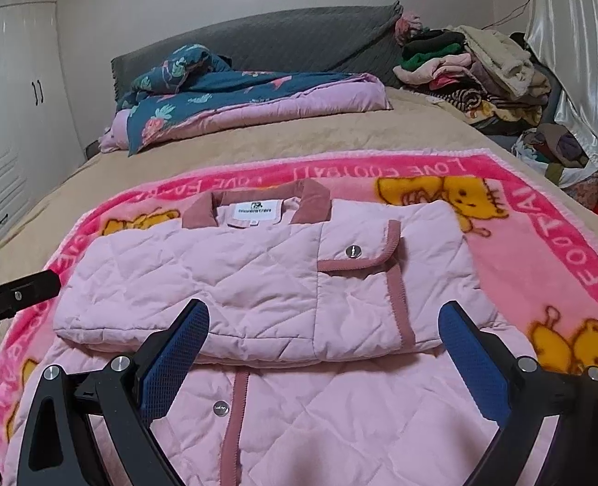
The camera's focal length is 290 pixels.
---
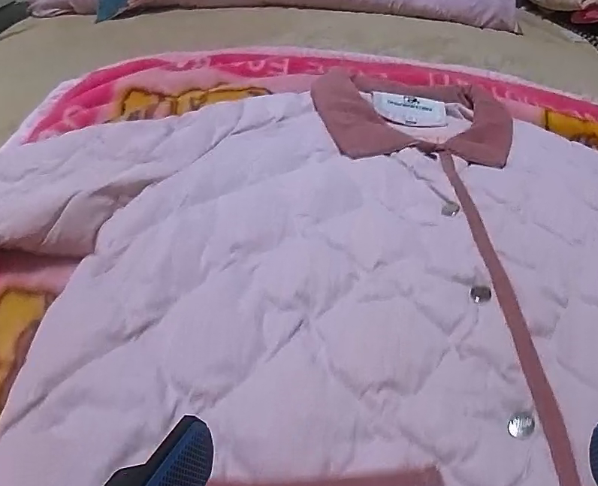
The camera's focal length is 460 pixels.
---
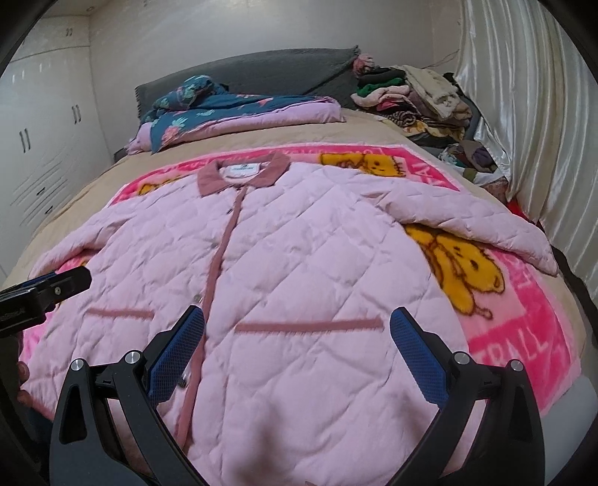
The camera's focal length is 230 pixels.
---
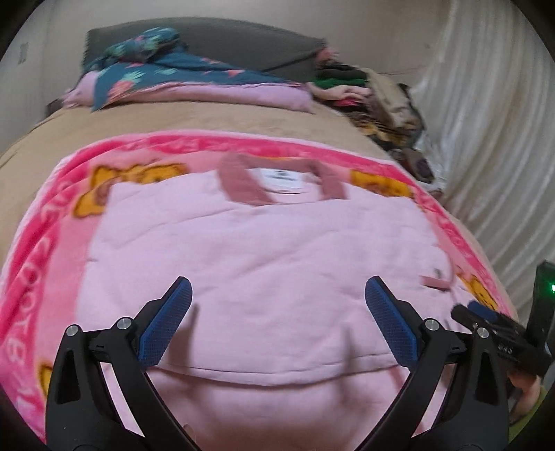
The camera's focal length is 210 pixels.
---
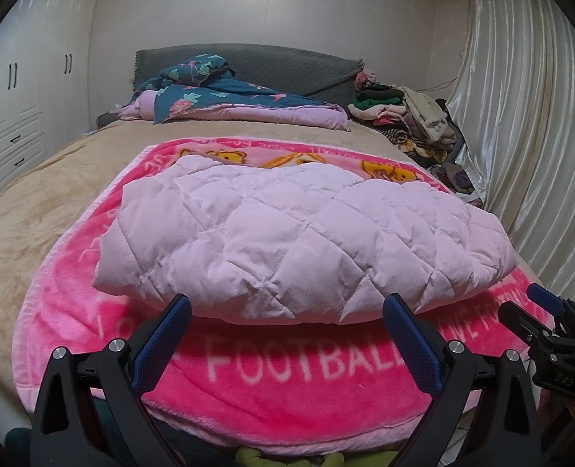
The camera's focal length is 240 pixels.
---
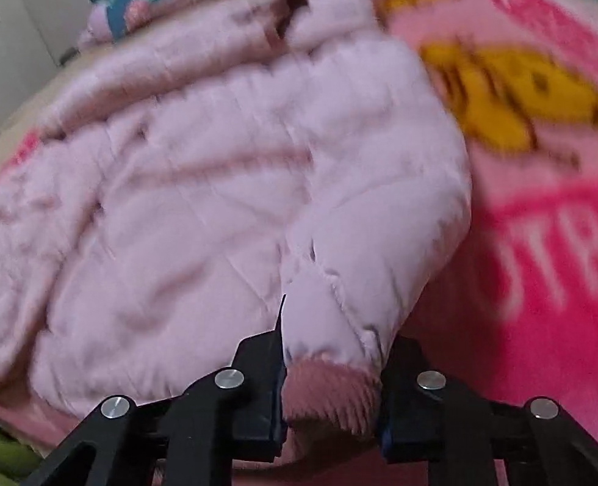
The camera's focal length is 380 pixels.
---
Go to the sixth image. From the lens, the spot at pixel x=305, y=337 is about 9cm away.
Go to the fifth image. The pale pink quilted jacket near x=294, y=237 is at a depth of 20cm.
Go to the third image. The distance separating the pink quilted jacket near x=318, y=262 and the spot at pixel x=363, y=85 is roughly 180cm.
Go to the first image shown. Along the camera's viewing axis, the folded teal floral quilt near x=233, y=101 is 108cm out.
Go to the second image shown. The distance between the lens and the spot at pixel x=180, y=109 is 56cm.
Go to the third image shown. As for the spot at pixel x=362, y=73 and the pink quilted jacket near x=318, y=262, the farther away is the spot at pixel x=362, y=73.
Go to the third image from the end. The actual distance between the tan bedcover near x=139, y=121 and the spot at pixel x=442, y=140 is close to 204cm.
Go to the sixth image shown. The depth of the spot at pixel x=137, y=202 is 25cm.
